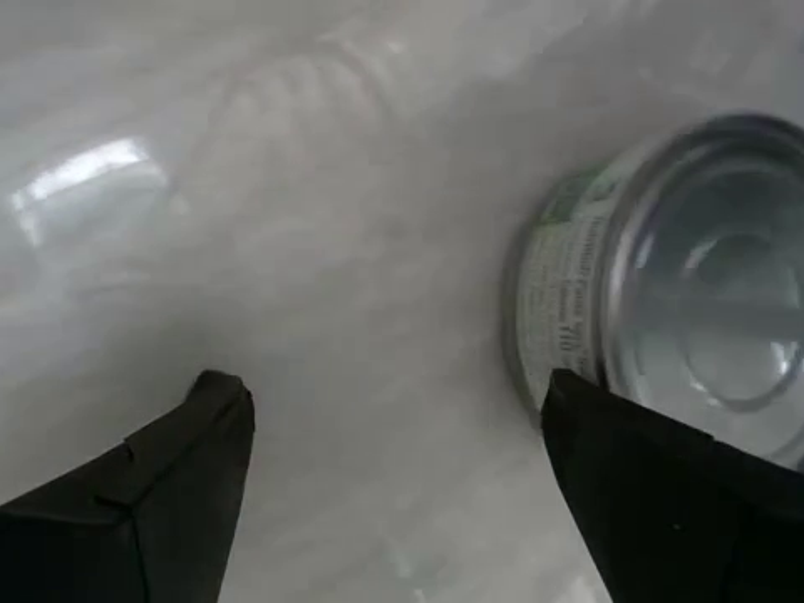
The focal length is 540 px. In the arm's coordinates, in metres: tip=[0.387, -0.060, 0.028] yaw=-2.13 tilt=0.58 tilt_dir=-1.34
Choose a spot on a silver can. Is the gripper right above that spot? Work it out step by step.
Silver can: at (689, 277)
Where the gripper would land: (373, 396)
Gap right in the picture ≈ 0.058 m
Gap up in the picture ≈ 0.026 m
Picture right, in the arm's axes = (cos(yaw), sin(yaw)) = (cos(-2.13), sin(-2.13)) = (-0.531, -0.848)
Picture up, in the arm's axes = (-sin(yaw), cos(yaw)) = (0.848, -0.531)
Move = gap right × picture right + gap up × picture up = 0.058 × (-0.531, -0.848) + 0.026 × (0.848, -0.531) = (-0.009, -0.063) m
Goal = tip + move = (0.387, -0.060) + (-0.009, -0.063) = (0.378, -0.123) m
Distance to move = √((-0.009)² + (-0.063)²) = 0.064 m
Lined up (within 0.02 m)? 0.064 ≥ 0.02, so no
